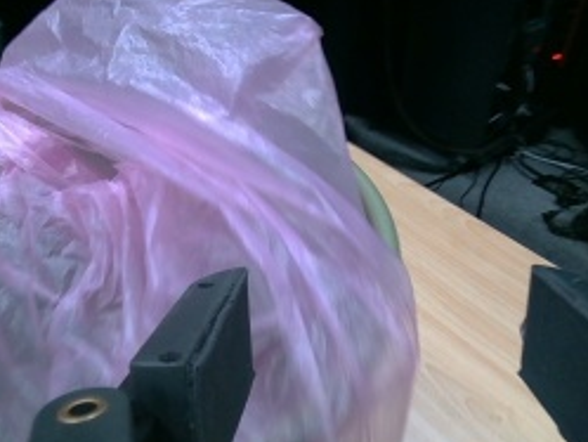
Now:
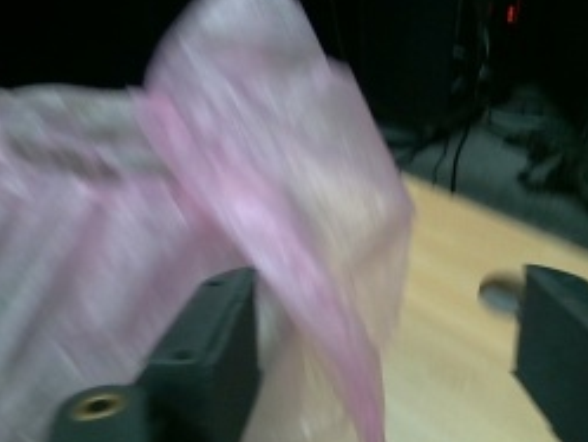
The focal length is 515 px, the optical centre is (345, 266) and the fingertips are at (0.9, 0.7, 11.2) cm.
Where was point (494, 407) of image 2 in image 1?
out of view
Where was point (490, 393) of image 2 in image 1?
[526, 433]
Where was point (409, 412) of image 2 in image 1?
[443, 440]
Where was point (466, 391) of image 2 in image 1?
[503, 428]
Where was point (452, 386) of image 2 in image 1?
[489, 422]
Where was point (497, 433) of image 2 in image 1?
out of view
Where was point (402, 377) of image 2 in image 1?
[435, 402]
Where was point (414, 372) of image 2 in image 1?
[449, 400]
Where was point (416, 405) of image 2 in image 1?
[450, 434]
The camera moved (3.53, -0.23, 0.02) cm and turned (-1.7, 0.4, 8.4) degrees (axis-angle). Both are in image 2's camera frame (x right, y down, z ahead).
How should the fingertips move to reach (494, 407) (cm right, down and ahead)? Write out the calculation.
Same point in image 1: out of view, so can't triangulate
Estimated depth: about 34.1 cm
Right of the camera = (x - centre x) * depth / focal length = (494 - 345) * 34.1 / 515 = 9.9 cm
Down from the camera = (y - centre y) * depth / focal length = (407 - 266) * 34.1 / 515 = 9.3 cm
Offset = (right, down, depth) - fingertips = (9.9, 9.3, 34.1) - (0.9, 0.7, 11.2) = (9.0, 8.6, 22.9) cm
Between the fingers? no
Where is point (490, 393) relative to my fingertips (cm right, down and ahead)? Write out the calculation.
Same point in image 1: (526, 433)
Lens distortion: small
With the camera's turn undone = (526, 433) rotated by (1.7, -0.4, -8.4) degrees = (542, 388)
Disparity in x = 542 - 490 = 52 px
Pixels from centre = 542 - 345 = 197 px
Depth = (focal length * move right - pixels from centre * move ahead) / disparity = (515 * 3.53 - 197 * 0.02) / 52 = (1817.95 - 3.94) / 52 = 1814.01 / 52 = 34.9 cm
Right of the camera = (x - centre x) * depth / focal length = (490 - 345) * 34.9 / 515 = 9.8 cm
Down from the camera = (y - centre y) * depth / focal length = (393 - 266) * 34.9 / 515 = 8.6 cm
Offset = (right, down, depth) - fingertips = (9.8, 8.6, 34.9) - (0.9, 0.7, 11.2) = (8.9, 7.9, 23.7) cm
Between the fingers? no
